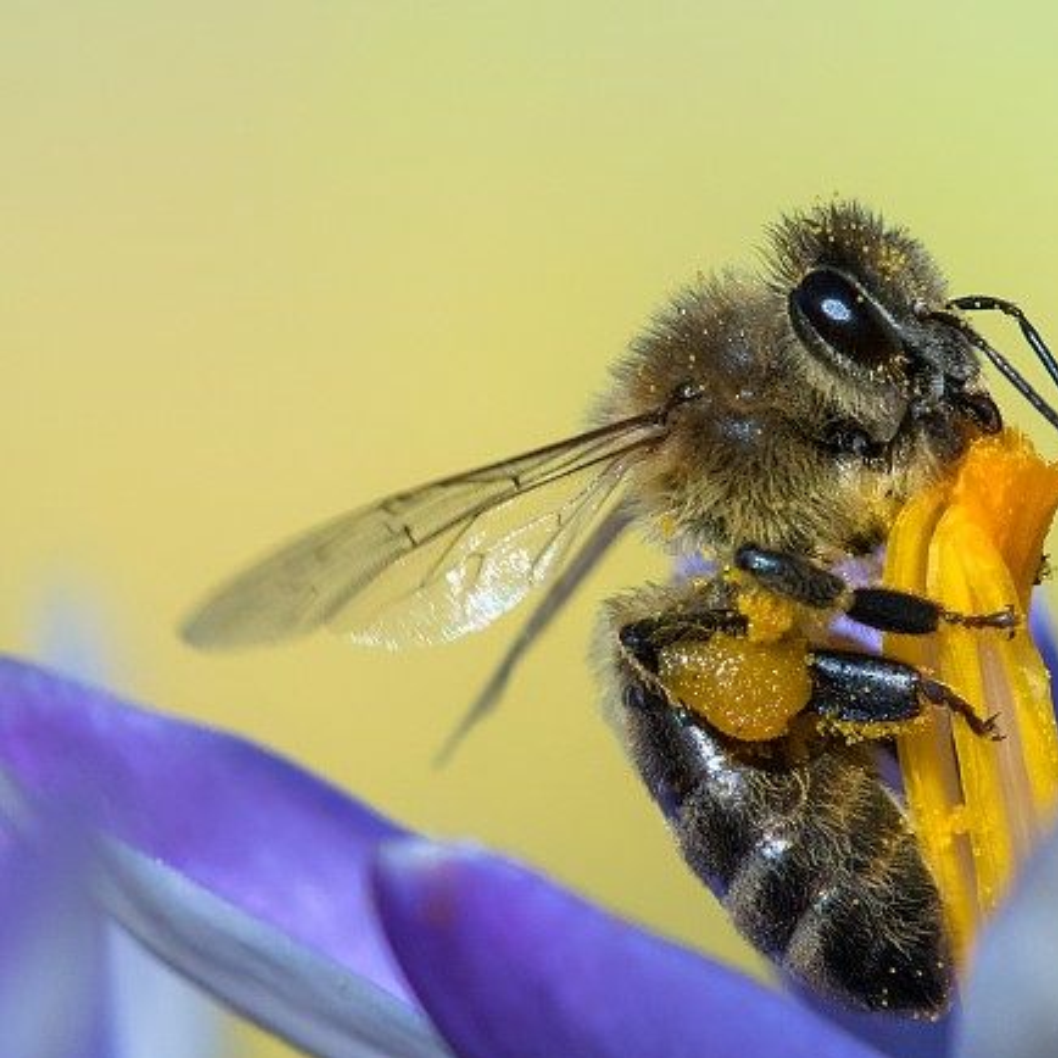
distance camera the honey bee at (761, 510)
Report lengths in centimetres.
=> 5.7 cm
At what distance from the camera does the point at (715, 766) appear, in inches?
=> 2.2 in
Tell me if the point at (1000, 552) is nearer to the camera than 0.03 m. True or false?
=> false
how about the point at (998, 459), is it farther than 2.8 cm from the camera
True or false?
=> true
